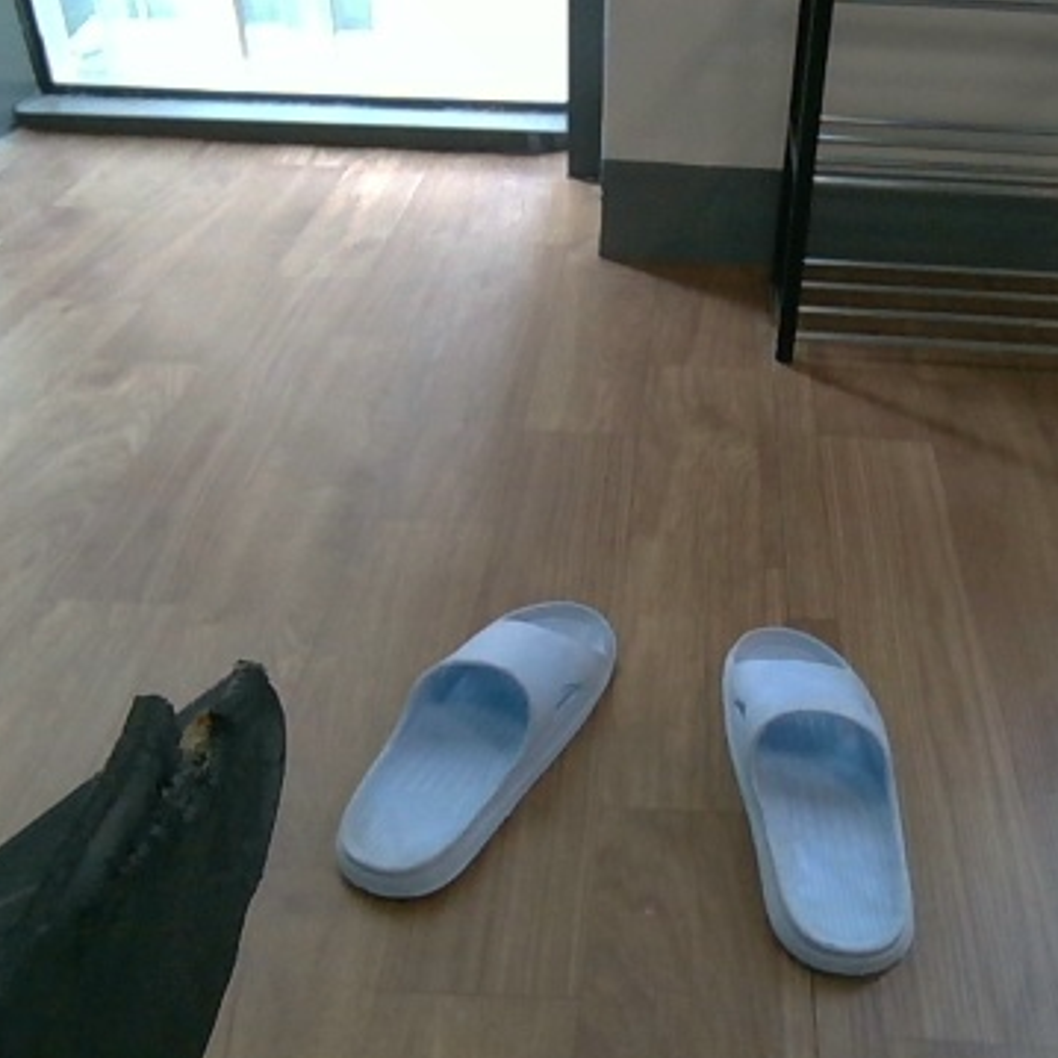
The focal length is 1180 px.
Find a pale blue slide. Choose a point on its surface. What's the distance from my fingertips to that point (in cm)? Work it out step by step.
Where the fingertips would meet: at (748, 703), depth ~ 10.2 cm
Pale blue slide: at (499, 708), depth ~ 72.4 cm
Forward = object depth - fingertip depth = 72.4 - 10.2 = 62.2 cm
Right of the fingertips ~ -9.9 cm
Down from the fingertips ~ 13.4 cm
Total distance = sqrt(forward**2 + right**2 + down**2) = sqrt(62.2**2 + (-9.9)**2 + 13.4**2) = 64.4 cm
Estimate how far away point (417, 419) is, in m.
1.062
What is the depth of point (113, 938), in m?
0.073
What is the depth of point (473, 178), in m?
1.625
